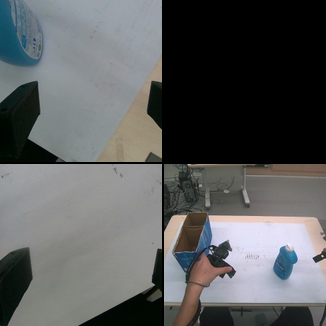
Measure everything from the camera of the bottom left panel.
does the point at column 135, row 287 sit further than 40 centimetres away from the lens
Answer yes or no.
no
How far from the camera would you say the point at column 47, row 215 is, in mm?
It's about 189 millimetres away.
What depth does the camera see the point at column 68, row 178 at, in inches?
It's roughly 7.3 inches from the lens.
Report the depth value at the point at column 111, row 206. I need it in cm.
19.3 centimetres.
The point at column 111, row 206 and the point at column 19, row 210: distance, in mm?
It comes to 119 millimetres.
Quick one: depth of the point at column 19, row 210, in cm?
About 18.6 centimetres.
